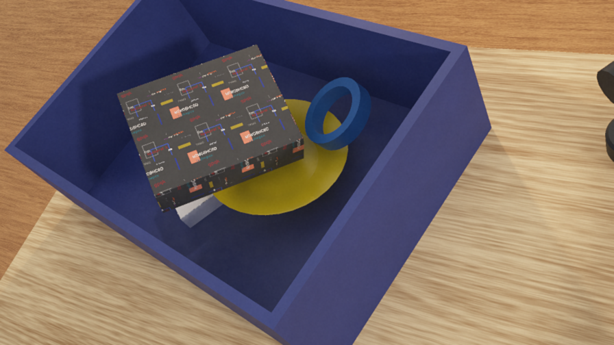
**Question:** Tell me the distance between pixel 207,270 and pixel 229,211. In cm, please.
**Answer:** 9.7 centimeters

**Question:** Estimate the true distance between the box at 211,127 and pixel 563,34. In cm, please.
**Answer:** 131.9 centimeters

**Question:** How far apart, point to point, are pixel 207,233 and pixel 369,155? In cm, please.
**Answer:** 27.2 centimeters

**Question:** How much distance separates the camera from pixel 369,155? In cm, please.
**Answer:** 98.1 centimeters

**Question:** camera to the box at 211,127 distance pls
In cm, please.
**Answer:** 92.6 centimeters

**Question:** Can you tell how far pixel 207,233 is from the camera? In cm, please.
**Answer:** 102.2 centimeters

